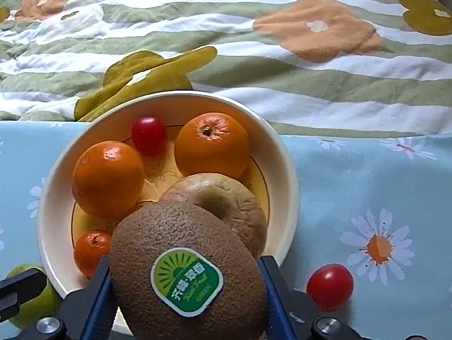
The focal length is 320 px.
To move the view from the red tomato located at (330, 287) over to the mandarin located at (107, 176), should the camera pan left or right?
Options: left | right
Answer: left
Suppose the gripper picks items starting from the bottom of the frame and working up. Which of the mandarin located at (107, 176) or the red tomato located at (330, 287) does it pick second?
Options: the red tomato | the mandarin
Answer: the mandarin
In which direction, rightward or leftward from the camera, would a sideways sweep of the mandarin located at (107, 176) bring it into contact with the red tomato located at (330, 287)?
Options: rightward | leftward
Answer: rightward
